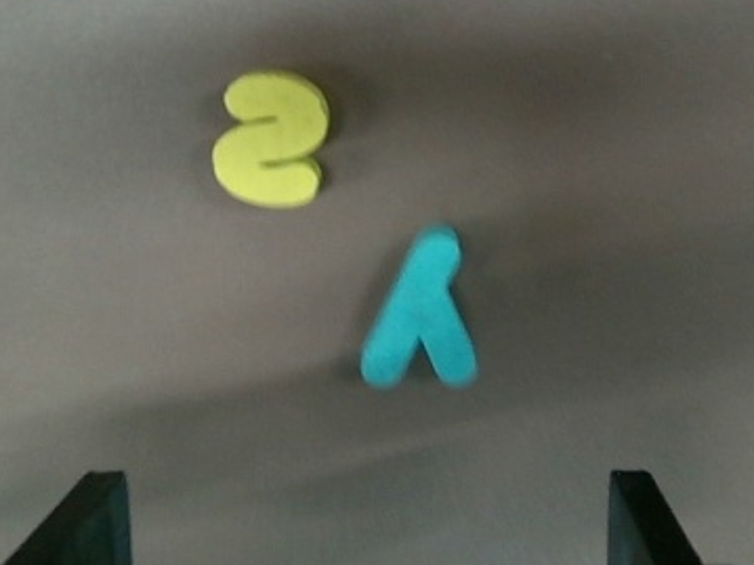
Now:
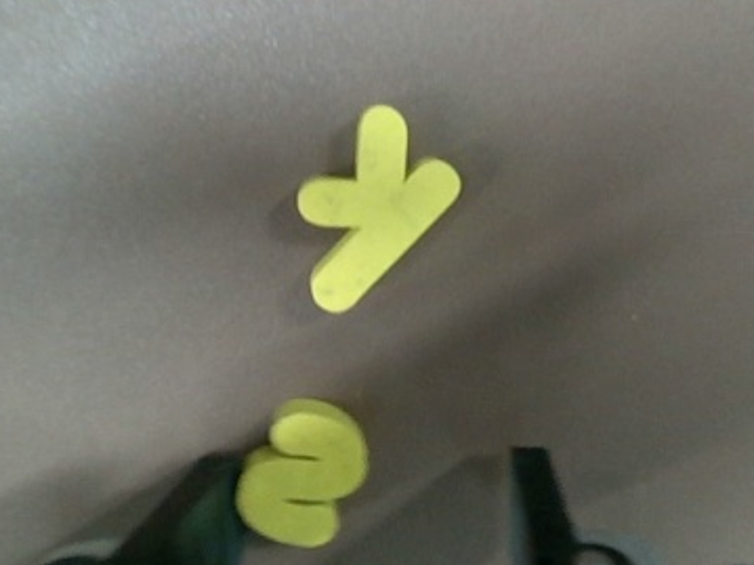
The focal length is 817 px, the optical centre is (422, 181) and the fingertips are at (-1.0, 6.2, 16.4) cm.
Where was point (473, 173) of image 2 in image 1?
out of view
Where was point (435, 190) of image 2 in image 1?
out of view
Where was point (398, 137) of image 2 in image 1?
out of view
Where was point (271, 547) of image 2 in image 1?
[248, 209]
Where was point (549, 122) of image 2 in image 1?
out of view
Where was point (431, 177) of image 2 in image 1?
out of view
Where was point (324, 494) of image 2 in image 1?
[293, 150]
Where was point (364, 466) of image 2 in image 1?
[326, 116]
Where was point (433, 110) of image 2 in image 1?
out of view
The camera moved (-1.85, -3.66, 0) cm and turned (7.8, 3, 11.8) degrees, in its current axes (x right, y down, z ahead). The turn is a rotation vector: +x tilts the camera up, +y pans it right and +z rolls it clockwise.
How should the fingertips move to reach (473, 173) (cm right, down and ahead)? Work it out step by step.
Match in image 1: out of view, so can't triangulate
Depth ≈ 15.5 cm
Right of the camera = (x - centre x) × depth / focal length = (473 - 422) × 15.5 / 817 = 1.0 cm
Down from the camera = (y - centre y) × depth / focal length = (173 - 181) × 15.5 / 817 = -0.2 cm
From the fingertips = (right, down, depth) - fingertips = (1.0, -0.2, 15.5) - (-1.0, 6.2, 16.4) = (2.0, -6.4, -0.9) cm
Would closing now pinch that exact spot? no
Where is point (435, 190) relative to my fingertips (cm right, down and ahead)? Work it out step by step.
Match in image 1: out of view, so can't triangulate
Depth ≈ 14.7 cm
Right of the camera = (x - centre x) × depth / focal length = (435 - 422) × 14.7 / 817 = 0.2 cm
Down from the camera = (y - centre y) × depth / focal length = (190 - 181) × 14.7 / 817 = 0.2 cm
From the fingertips = (right, down, depth) - fingertips = (0.2, 0.2, 14.7) - (-1.0, 6.2, 16.4) = (1.2, -6.0, -1.7) cm
Would closing now pinch that exact spot? no
